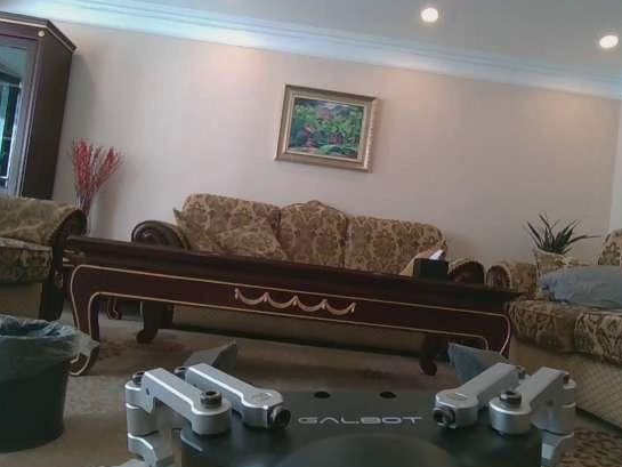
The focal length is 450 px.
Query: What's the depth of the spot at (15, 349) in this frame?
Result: 1.02 m
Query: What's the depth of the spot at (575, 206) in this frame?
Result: 3.85 m
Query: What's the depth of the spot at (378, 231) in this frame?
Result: 3.49 m
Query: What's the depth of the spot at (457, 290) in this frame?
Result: 1.64 m
